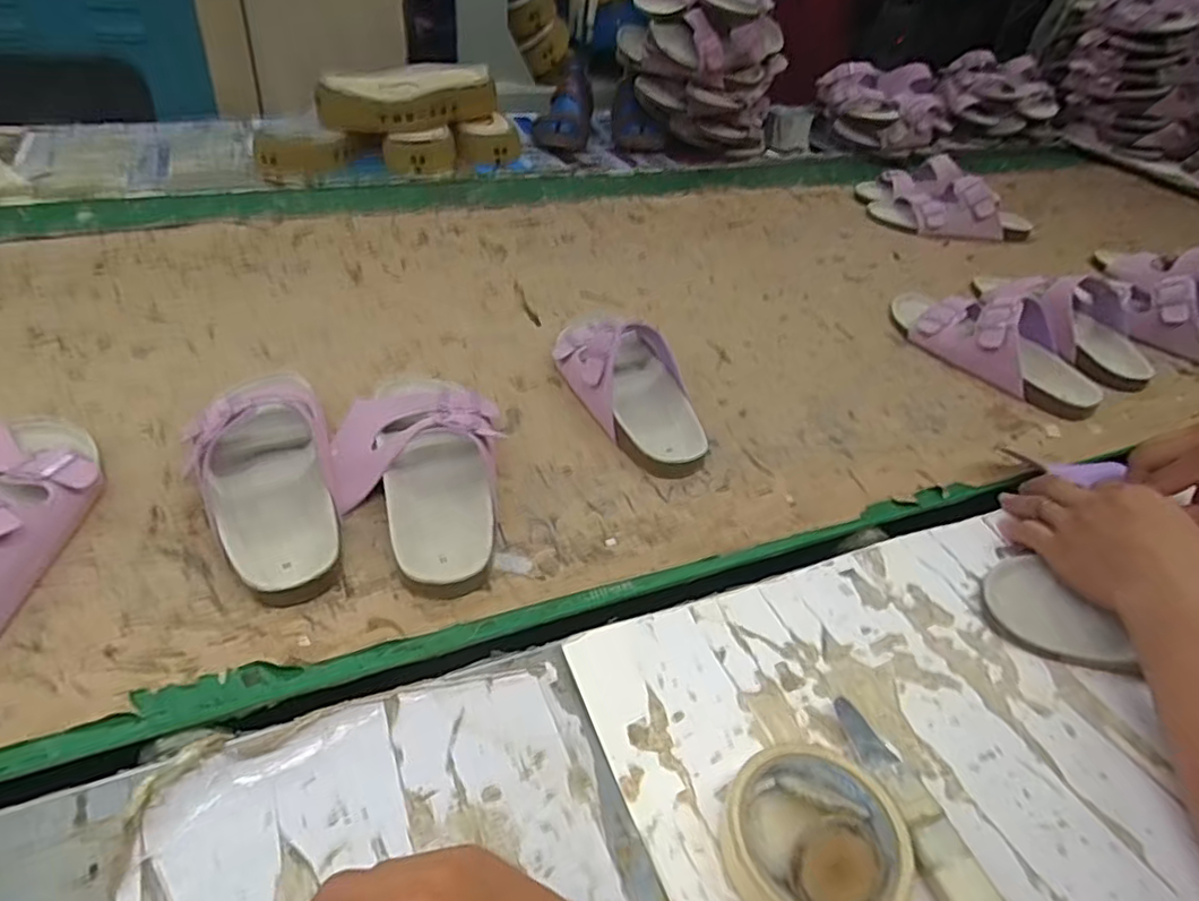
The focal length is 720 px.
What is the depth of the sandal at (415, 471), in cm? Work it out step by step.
Endpoints: (427, 379), (427, 594)
Actual span ≈ 16.7 cm
Span in the image = 594 - 379 = 215 px
Distance from the camera = focal length · actual span / span in the image = 720 · 16.7 / 215 = 55.9 cm
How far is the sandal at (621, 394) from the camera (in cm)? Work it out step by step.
Endpoints: (578, 320), (691, 470)
Actual span ≈ 17.0 cm
Span in the image = √((691 - 578)² + (470 - 320)²) = 188 px
Distance from the camera = focal length · actual span / span in the image = 720 · 17.0 / 188 = 65.1 cm
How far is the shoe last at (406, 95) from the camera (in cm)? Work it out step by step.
Endpoints: (315, 109), (496, 89)
Actual span ≈ 28.9 cm
Span in the image = √((496 - 315)² + (109 - 89)²) = 182 px
Distance from the camera = focal length · actual span / span in the image = 720 · 28.9 / 182 = 114.3 cm
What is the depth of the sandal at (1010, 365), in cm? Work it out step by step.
Endpoints: (895, 297), (1103, 400)
Actual span ≈ 25.9 cm
Span in the image = √((1103 - 895)² + (400 - 297)²) = 232 px
Distance from the camera = focal length · actual span / span in the image = 720 · 25.9 / 232 = 80.4 cm
